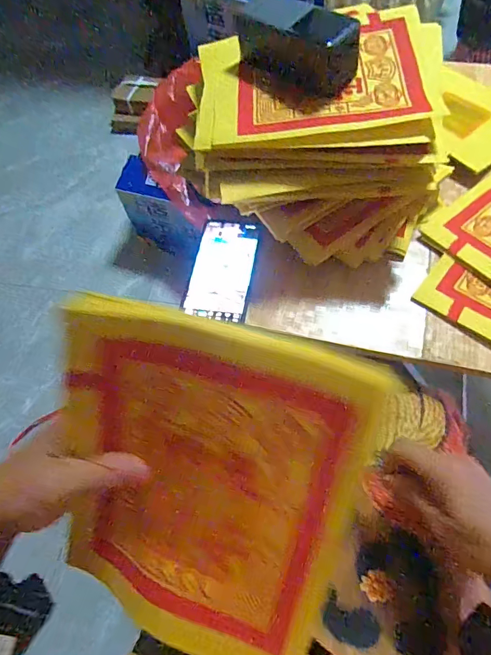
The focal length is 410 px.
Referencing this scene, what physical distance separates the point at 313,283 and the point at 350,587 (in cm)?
31.7

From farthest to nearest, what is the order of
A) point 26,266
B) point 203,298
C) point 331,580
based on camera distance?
point 203,298
point 331,580
point 26,266

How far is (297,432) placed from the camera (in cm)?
44.5

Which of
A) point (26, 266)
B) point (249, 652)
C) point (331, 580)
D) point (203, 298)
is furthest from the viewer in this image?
point (203, 298)

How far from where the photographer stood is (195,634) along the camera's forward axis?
13.51 inches

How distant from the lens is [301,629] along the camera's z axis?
374 millimetres

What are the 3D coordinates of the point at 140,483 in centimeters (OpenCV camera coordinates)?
(-9.1, 13.5, 36.3)

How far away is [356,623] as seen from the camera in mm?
382

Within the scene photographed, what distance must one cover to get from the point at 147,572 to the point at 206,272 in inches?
12.08

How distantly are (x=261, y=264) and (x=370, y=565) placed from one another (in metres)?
0.331

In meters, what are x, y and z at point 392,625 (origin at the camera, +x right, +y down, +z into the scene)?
(0.132, 0.266, 0.378)

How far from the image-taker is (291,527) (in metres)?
0.416

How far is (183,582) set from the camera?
36.2cm

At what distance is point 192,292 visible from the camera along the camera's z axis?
485 millimetres

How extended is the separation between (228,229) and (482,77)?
0.464 m

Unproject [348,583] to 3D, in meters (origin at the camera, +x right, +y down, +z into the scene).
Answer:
(0.098, 0.243, 0.399)

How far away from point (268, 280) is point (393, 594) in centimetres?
33.8

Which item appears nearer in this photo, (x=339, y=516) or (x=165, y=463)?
(x=165, y=463)

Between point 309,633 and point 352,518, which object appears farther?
point 352,518

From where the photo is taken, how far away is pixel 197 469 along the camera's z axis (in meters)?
0.398

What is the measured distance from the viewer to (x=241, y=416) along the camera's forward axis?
429 millimetres

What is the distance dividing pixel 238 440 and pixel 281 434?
48 mm
